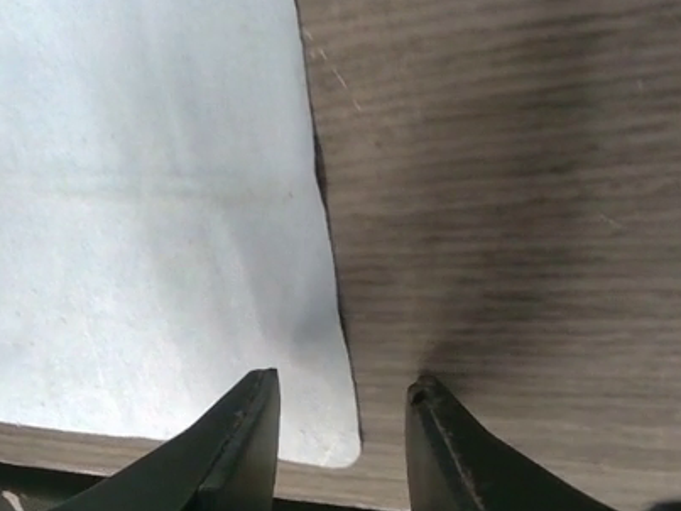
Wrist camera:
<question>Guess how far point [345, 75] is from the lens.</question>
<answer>About 12.2 centimetres.</answer>
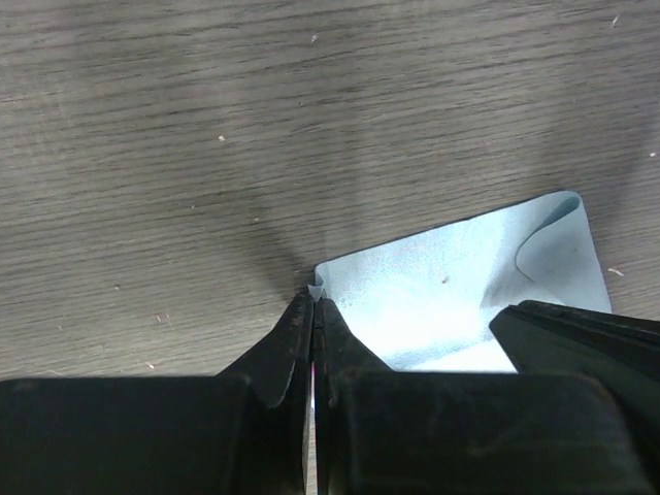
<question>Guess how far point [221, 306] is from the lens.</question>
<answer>About 14.3 centimetres.</answer>
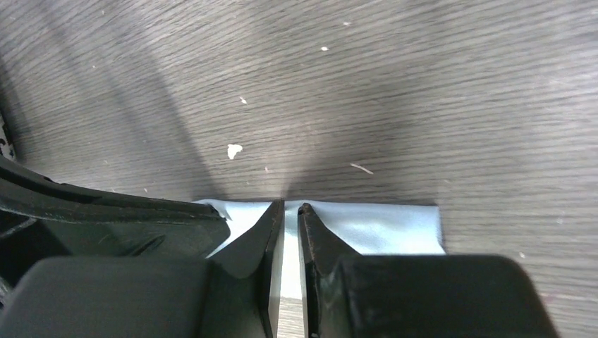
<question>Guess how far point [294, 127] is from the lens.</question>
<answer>About 13.5 centimetres.</answer>
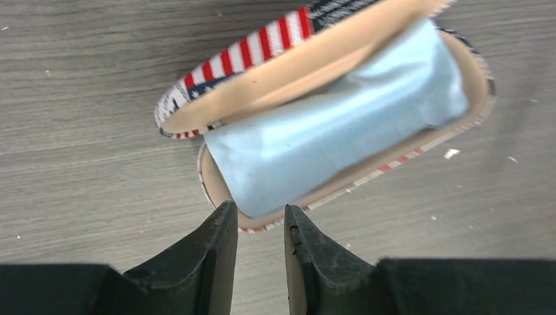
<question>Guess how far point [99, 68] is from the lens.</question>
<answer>About 16.1 centimetres.</answer>
